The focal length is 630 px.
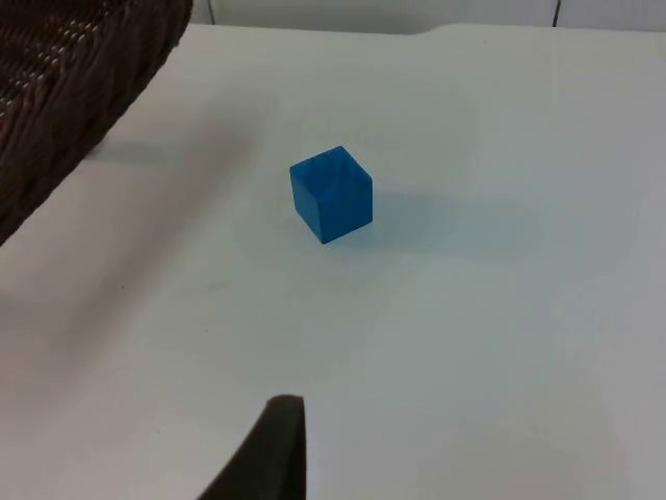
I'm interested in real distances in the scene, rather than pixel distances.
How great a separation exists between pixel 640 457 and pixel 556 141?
0.30 meters

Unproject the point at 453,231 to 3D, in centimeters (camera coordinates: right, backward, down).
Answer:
(9.8, -51.3, -3.0)

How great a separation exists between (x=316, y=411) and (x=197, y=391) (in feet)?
0.27

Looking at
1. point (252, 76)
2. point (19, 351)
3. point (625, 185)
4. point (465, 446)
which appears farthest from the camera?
point (252, 76)

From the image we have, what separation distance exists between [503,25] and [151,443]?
56.8 cm

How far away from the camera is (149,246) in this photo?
0.52 m

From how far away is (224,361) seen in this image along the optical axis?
1.455 ft

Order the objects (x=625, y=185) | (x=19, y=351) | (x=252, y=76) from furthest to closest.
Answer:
(x=252, y=76) → (x=625, y=185) → (x=19, y=351)

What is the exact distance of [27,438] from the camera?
0.42m

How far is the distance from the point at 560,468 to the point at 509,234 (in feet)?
0.63

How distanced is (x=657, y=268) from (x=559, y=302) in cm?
8.3

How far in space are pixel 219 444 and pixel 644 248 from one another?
1.137 feet

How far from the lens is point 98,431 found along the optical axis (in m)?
0.41

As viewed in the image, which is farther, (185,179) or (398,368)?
(185,179)

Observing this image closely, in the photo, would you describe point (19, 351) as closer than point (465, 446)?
No

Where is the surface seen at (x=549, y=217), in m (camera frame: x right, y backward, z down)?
(0.177, -0.518, -0.042)

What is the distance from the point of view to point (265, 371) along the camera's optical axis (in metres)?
0.44

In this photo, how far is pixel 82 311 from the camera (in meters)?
0.48

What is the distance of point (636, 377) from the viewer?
1.374 feet

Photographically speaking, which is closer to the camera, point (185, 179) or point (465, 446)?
point (465, 446)

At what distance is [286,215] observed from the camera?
534 millimetres

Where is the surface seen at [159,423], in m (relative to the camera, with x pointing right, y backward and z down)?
(-0.112, -0.417, 0.101)

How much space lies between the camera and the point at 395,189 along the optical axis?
549mm
